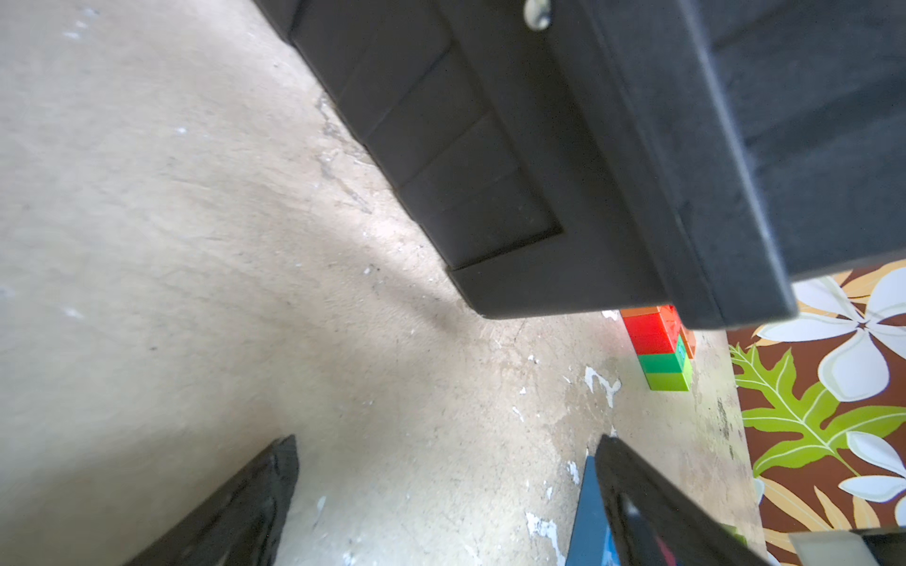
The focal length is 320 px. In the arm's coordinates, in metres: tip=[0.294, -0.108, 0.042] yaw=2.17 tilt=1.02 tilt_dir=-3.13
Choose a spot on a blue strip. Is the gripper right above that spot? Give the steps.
Blue strip: pixel (585, 515)
Where the gripper would land: (387, 443)
Gap right in the picture ≈ 0.131 m
Gap up in the picture ≈ -0.048 m
Picture right, in the arm's axes = (cos(yaw), sin(yaw)) = (cos(2.17), sin(2.17)) = (-0.564, 0.826)
Picture up, in the arm's axes = (-sin(yaw), cos(yaw)) = (-0.826, -0.564)
Move = gap right × picture right + gap up × picture up = 0.131 × (-0.564, 0.826) + (-0.048) × (-0.826, -0.564) = (-0.034, 0.135) m
Target = tip + move = (0.294, -0.108) + (-0.034, 0.135) = (0.260, 0.027) m
Distance to move = √((-0.034)² + 0.135²) = 0.139 m
Lined up (within 0.02 m)? 0.139 ≥ 0.02, so no
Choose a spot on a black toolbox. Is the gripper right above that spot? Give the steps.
Black toolbox: pixel (538, 147)
Where the gripper would land: (387, 443)
Gap right in the picture ≈ 0.001 m
Gap up in the picture ≈ 0.081 m
Picture right, in the arm's axes = (cos(yaw), sin(yaw)) = (cos(2.17), sin(2.17)) = (-0.564, 0.826)
Picture up, in the arm's axes = (-sin(yaw), cos(yaw)) = (-0.826, -0.564)
Move = gap right × picture right + gap up × picture up = 0.001 × (-0.564, 0.826) + 0.081 × (-0.826, -0.564) = (-0.067, -0.045) m
Target = tip + move = (0.294, -0.108) + (-0.067, -0.045) = (0.227, -0.153) m
Distance to move = √((-0.067)² + (-0.045)²) = 0.081 m
Lined up (within 0.02 m)? 0.081 ≥ 0.02, so no
